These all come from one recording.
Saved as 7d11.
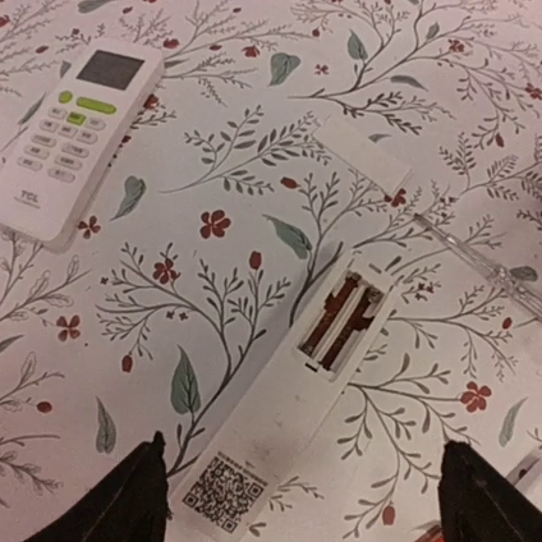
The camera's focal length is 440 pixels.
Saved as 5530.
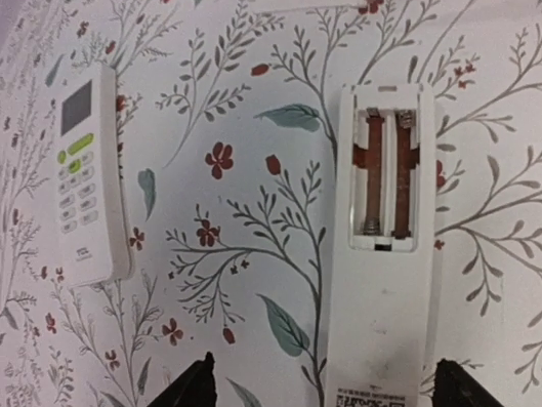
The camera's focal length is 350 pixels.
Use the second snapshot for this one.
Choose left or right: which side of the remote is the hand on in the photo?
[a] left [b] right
[a]
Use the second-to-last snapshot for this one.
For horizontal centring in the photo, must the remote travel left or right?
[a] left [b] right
[b]
